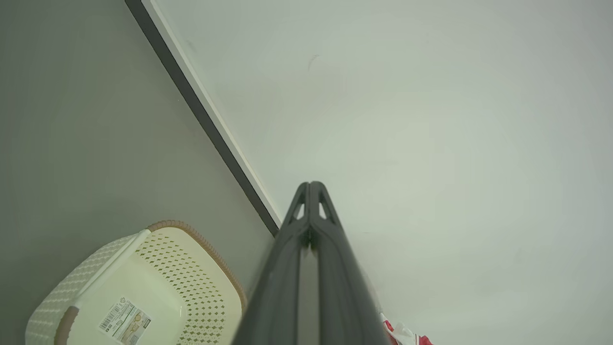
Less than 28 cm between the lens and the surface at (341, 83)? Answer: No
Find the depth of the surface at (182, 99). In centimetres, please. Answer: About 62 cm
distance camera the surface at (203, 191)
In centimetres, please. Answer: About 63 cm
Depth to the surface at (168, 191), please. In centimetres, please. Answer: About 54 cm
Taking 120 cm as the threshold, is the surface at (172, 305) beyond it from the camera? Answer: No
